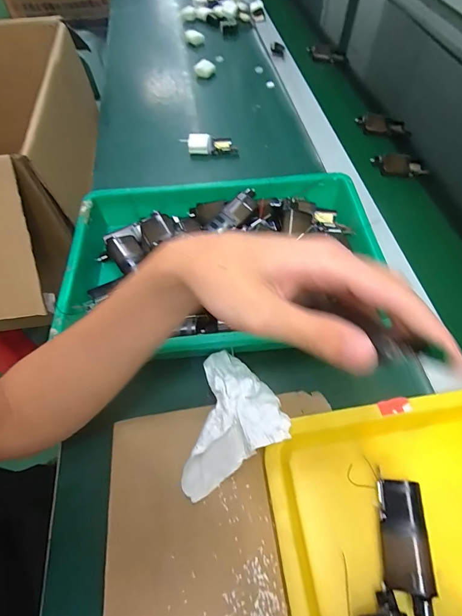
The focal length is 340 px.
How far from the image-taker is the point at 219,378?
354 mm

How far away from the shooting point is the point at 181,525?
330 mm

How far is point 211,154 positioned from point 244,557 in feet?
1.882

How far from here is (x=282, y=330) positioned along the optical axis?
179mm

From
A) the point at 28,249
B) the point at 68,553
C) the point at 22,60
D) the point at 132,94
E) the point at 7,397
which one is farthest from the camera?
the point at 132,94

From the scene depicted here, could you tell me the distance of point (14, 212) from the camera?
41.1cm

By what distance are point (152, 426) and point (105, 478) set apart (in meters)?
0.061

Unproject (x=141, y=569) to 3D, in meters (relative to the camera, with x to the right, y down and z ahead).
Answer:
(-0.075, 0.219, 0.315)

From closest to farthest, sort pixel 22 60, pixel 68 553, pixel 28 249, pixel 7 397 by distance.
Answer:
pixel 7 397 < pixel 68 553 < pixel 28 249 < pixel 22 60

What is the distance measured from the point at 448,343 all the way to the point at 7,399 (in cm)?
31.0

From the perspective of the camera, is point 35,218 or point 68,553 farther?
point 35,218

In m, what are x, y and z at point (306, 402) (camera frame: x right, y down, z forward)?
(0.081, 0.099, 0.376)

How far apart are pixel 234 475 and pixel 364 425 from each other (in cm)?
13.6

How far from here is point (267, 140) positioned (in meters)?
0.842

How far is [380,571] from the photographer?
0.969ft

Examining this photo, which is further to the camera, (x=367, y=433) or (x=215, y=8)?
(x=215, y=8)

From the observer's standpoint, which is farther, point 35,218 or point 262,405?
point 35,218

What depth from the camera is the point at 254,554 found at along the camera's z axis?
31.6 centimetres

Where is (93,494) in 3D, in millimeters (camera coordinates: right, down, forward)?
(-129, 174, 346)

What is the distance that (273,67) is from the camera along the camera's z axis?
0.758 meters

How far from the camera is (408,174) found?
566 millimetres

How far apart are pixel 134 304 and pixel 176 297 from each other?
0.033m

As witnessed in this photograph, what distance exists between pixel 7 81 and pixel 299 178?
0.657 metres
